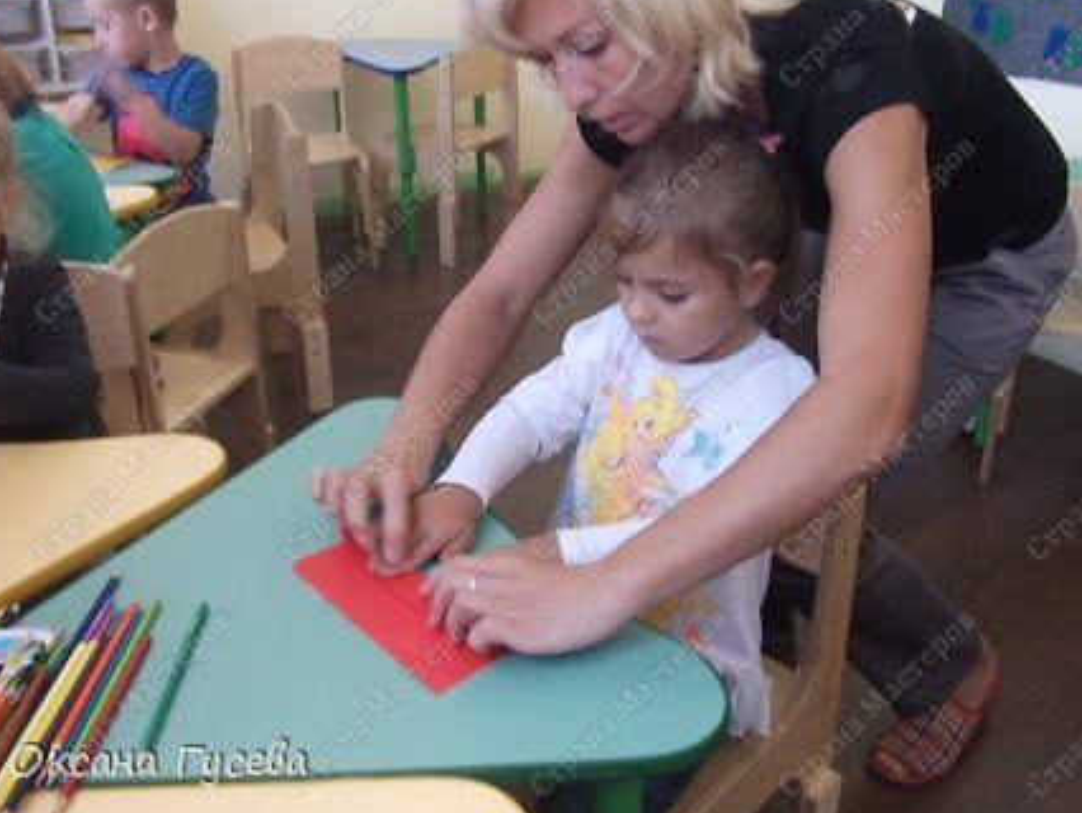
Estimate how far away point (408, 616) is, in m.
0.863
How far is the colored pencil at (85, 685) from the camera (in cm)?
75.9
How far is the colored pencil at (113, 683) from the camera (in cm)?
78.1
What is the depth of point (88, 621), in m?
0.830
